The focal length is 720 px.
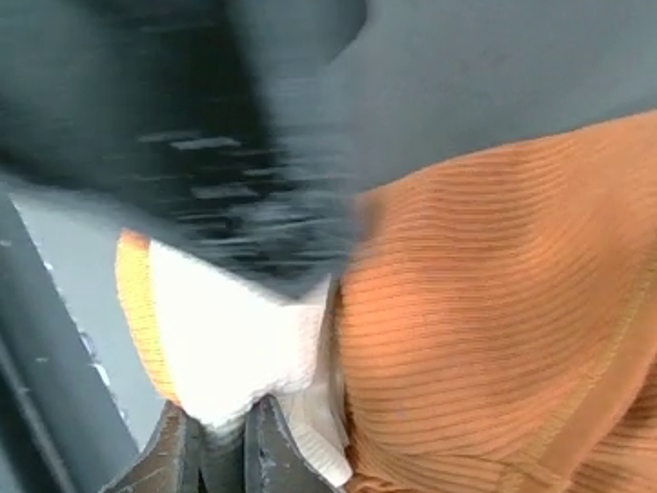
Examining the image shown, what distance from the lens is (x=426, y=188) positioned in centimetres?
15.1

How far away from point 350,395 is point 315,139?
87 mm

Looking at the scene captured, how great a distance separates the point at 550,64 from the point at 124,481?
0.390 feet

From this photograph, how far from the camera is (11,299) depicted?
8.12 inches

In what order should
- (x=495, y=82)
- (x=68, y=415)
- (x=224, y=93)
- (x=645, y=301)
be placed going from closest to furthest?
(x=224, y=93) < (x=645, y=301) < (x=495, y=82) < (x=68, y=415)

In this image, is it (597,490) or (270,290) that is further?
(597,490)

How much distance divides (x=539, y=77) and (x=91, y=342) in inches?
4.89

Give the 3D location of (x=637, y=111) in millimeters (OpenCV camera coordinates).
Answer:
(61, -26, 152)

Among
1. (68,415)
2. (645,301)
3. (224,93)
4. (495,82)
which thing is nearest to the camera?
(224,93)

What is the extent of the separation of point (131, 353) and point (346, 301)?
0.07 m

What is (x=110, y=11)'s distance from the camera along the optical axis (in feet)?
0.18

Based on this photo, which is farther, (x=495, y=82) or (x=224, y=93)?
(x=495, y=82)

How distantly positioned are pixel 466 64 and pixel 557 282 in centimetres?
5.5

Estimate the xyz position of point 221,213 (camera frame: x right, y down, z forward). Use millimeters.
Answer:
(-11, -3, 72)

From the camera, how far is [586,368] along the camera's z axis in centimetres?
12.3

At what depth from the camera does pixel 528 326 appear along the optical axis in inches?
5.16

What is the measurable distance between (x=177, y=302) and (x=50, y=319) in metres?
0.09

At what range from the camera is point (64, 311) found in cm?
19.7

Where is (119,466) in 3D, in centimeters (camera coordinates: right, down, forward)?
(-5.9, 6.2, 19.0)

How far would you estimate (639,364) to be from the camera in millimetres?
119

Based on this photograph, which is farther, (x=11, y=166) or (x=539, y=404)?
(x=539, y=404)

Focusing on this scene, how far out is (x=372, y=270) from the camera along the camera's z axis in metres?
0.14

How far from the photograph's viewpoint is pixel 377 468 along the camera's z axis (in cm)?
14.6
